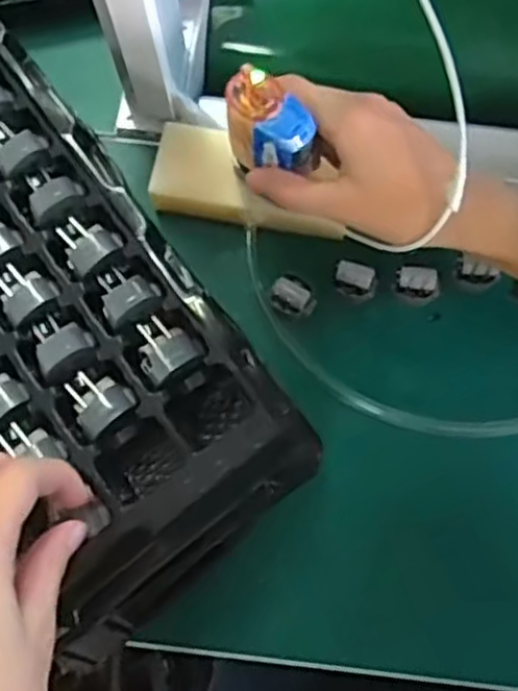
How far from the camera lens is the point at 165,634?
16.62 inches

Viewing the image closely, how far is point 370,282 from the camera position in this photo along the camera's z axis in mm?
448

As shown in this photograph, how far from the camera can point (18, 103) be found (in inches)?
14.96

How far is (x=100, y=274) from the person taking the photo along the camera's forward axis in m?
0.360

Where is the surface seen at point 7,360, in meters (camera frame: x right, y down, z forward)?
(-0.114, 0.006, 0.353)

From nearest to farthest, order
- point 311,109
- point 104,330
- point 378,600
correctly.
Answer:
1. point 104,330
2. point 311,109
3. point 378,600

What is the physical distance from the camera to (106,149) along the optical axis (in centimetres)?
49.1

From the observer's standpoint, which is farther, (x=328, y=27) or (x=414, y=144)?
(x=328, y=27)

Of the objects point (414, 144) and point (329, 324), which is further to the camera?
point (329, 324)

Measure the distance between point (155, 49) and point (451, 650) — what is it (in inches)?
14.44

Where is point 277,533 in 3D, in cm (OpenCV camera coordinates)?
(1.1, 10.7, 44.5)

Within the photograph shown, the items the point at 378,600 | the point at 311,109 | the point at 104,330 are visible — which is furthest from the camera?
the point at 378,600

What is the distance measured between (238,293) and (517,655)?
0.831 feet

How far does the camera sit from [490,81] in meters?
0.609

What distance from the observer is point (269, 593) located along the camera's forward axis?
1.436 ft

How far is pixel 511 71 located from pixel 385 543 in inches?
15.29

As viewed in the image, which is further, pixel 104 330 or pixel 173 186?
pixel 173 186

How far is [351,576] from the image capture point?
43.9 cm

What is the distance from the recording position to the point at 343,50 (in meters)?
0.603

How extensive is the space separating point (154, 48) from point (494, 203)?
0.667ft

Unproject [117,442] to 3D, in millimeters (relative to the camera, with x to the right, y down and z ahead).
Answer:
(-62, 42, 343)

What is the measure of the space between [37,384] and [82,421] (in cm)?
2.6

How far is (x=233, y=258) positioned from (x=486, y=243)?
158 mm
